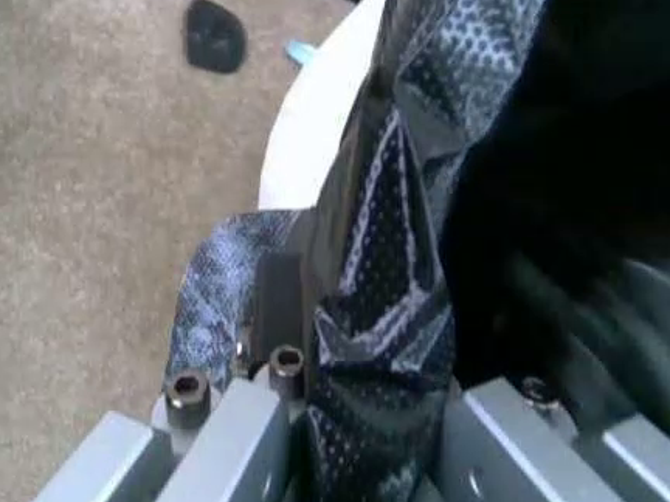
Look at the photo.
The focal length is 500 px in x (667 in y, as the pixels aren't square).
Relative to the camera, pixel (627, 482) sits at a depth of 3.2 in.
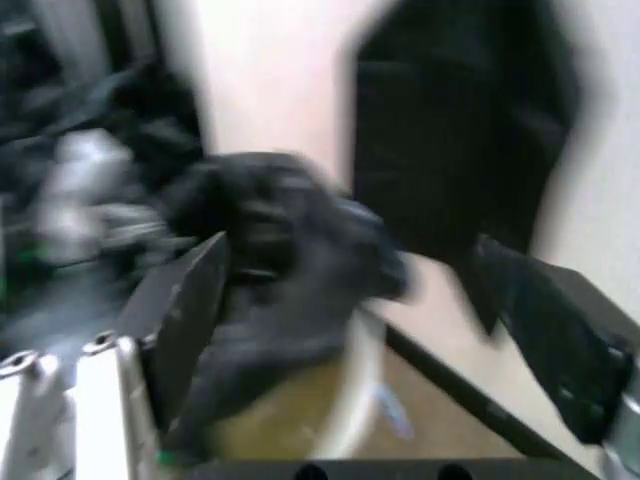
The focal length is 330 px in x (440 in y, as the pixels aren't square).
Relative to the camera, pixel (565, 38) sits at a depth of 11.0 in.
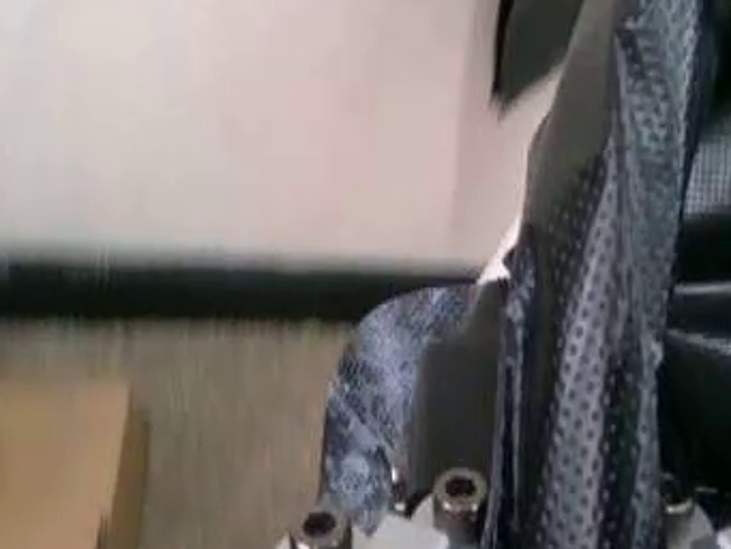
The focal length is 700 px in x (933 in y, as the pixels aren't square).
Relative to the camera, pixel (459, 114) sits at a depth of 16.1 in.
